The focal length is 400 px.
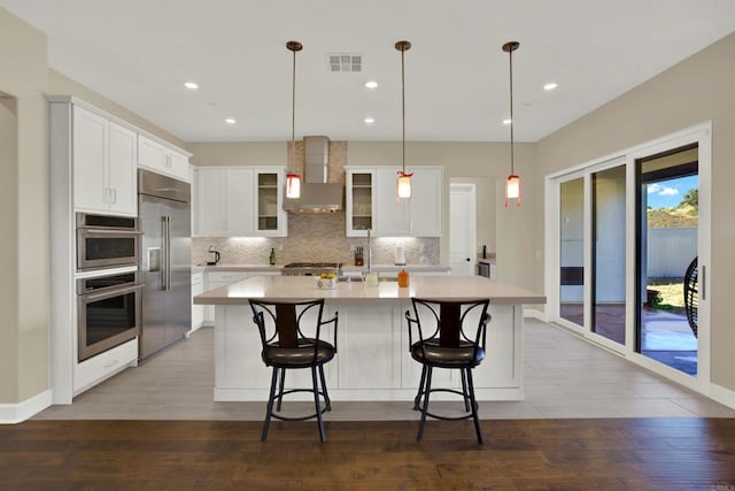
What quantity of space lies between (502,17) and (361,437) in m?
3.12

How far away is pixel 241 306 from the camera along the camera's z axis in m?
3.16

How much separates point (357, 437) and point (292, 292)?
114 cm

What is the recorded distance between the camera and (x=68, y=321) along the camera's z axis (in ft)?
10.4

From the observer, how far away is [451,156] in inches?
254

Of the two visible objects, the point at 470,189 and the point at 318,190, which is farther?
the point at 470,189

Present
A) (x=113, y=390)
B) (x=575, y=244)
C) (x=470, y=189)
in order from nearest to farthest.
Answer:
(x=113, y=390), (x=575, y=244), (x=470, y=189)

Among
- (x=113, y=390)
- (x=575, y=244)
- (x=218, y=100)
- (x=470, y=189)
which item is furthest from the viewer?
(x=470, y=189)

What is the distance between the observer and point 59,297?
3150mm

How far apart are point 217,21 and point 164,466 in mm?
3010

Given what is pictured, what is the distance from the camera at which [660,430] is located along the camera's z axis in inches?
109

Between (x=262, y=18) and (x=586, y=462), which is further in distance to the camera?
(x=262, y=18)

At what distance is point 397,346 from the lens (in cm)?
319

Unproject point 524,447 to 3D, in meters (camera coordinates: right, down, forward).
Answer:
(1.00, 1.29, 2.55)

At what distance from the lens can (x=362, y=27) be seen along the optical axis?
3035mm

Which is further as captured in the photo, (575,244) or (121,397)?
(575,244)

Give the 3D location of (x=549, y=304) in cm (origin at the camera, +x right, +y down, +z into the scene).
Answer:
(281, 90, 618)

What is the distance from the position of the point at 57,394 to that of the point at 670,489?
419 centimetres

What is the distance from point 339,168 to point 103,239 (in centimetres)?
360

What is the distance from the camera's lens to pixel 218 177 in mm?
6105

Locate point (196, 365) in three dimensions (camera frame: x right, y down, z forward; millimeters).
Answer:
(-1780, 1246, 4184)

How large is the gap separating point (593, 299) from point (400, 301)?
11.6 ft

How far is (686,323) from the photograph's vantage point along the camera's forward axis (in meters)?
3.80
